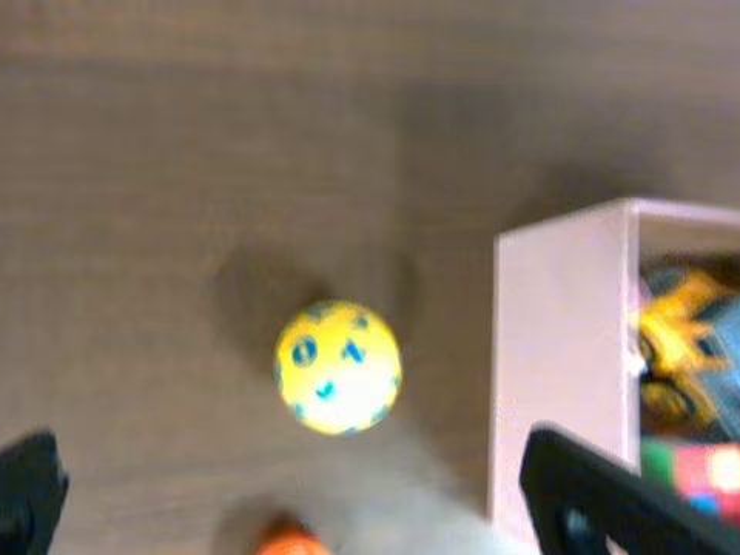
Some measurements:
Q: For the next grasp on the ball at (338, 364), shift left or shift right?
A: right
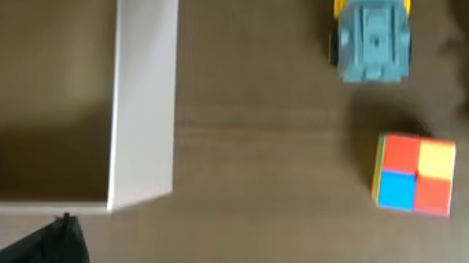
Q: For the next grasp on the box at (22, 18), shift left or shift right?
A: left
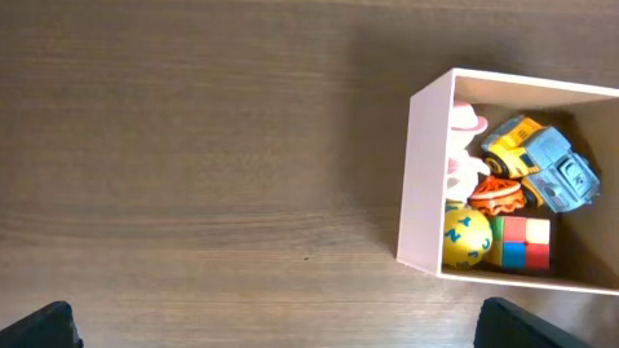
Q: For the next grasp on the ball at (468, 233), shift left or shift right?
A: right
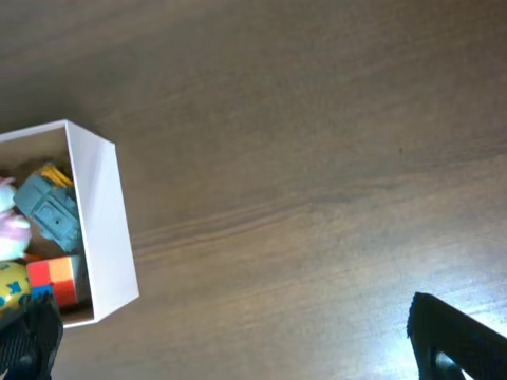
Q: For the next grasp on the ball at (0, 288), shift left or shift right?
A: left
